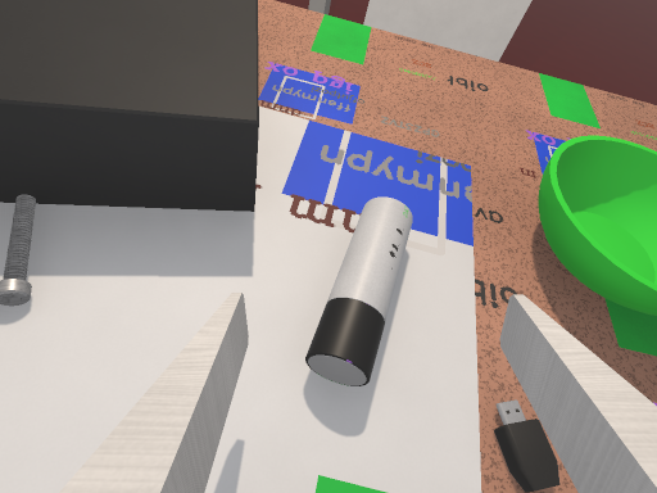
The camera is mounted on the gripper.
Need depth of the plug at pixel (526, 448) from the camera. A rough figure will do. 12 centimeters
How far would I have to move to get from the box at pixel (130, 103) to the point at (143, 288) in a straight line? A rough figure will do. 6 centimeters
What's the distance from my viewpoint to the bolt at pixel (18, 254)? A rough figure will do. 13 centimeters
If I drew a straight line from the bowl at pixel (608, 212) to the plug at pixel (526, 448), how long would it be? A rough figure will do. 14 centimeters
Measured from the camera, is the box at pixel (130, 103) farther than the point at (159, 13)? Nope
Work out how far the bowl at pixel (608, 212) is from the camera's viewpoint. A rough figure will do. 20 centimeters
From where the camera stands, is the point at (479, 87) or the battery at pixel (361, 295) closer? The battery at pixel (361, 295)
